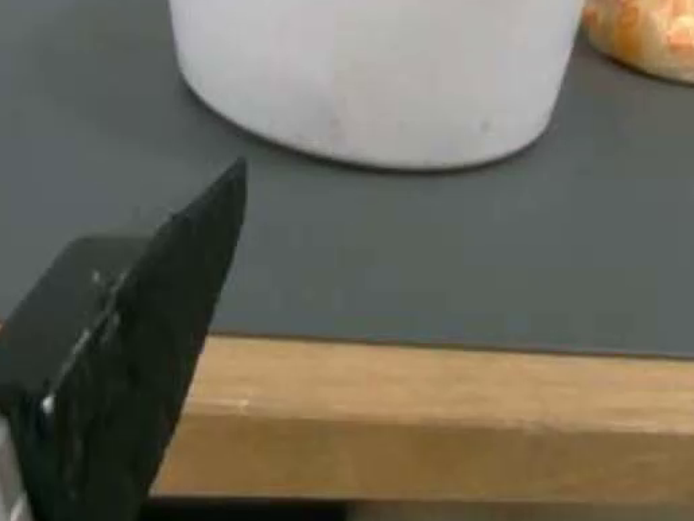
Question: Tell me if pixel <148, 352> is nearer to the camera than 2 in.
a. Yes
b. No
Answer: b

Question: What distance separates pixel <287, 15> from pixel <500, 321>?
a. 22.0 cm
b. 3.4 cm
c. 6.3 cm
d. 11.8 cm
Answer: d

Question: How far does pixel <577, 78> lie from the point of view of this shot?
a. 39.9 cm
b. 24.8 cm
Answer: a

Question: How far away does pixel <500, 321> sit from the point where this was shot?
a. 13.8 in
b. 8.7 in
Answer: b

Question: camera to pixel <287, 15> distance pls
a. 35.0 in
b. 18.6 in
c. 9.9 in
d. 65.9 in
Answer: c

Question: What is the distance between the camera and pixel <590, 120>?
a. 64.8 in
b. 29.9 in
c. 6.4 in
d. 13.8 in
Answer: d

